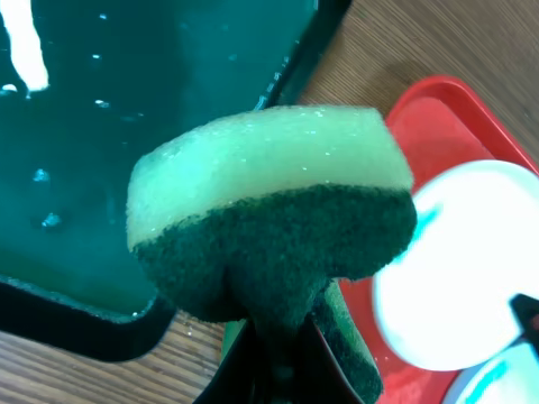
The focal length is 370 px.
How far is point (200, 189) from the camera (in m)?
0.071
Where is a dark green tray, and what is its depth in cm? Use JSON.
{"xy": [161, 65], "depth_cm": 21.6}
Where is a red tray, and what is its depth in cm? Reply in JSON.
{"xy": [450, 134], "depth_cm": 29.5}
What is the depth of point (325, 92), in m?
0.256
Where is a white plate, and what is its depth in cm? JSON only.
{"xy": [482, 256], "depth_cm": 32.6}
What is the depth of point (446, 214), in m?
0.303
